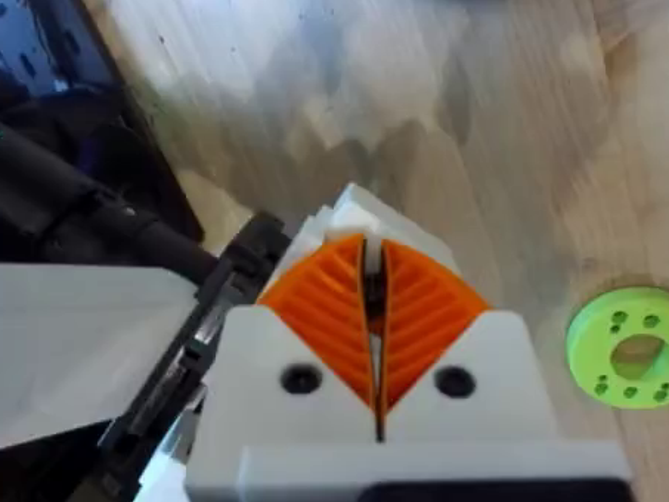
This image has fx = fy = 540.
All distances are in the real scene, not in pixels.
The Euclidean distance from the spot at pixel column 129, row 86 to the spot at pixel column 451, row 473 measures 0.357 m.
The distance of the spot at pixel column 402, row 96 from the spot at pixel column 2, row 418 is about 0.264 m.
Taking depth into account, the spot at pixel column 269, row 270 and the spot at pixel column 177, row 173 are 0.220 m apart.
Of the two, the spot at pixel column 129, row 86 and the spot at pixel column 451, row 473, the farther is the spot at pixel column 129, row 86.
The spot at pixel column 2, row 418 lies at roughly 0.160 m from the camera.
